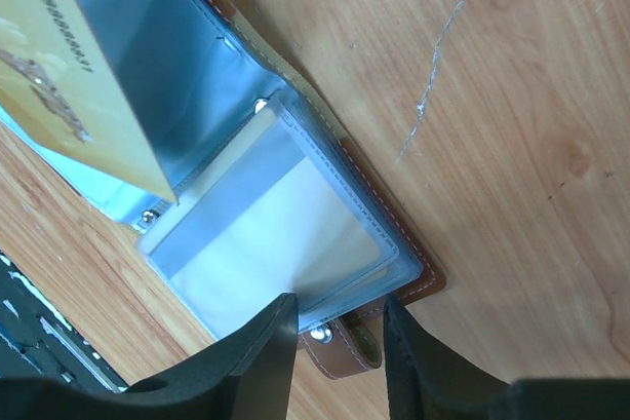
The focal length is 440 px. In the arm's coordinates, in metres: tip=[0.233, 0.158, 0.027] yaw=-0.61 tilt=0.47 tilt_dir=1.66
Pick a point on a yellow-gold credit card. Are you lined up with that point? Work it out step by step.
Yellow-gold credit card: pixel (22, 41)
Spot straight below the gripper: (337, 301)
Gap right in the picture ≈ -0.055 m
Gap up in the picture ≈ 0.082 m
Picture right, in the arm's axes = (cos(yaw), sin(yaw)) = (cos(-0.61), sin(-0.61)) = (0.820, -0.573)
Picture up, in the arm's axes = (-sin(yaw), cos(yaw)) = (0.573, 0.820)
Move = gap right × picture right + gap up × picture up = -0.055 × (0.820, -0.573) + 0.082 × (0.573, 0.820) = (0.002, 0.099) m
Target = tip + move = (0.233, 0.158) + (0.002, 0.099) = (0.235, 0.257) m
Length of the move = √(0.002² + 0.099²) = 0.099 m
Lined up (within 0.02 m)? 0.099 ≥ 0.02, so no
